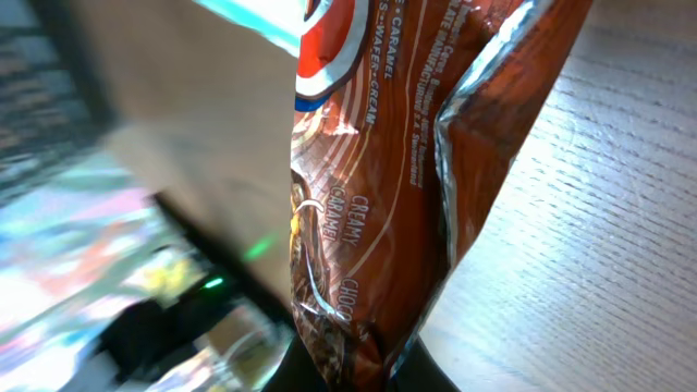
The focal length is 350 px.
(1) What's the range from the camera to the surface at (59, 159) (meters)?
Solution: I'd estimate 0.433 meters.
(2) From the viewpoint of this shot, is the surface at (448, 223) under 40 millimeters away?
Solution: no
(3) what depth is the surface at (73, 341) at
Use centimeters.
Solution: Estimated at 112.0 centimeters.
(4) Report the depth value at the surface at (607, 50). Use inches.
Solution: Its depth is about 3.9 inches.
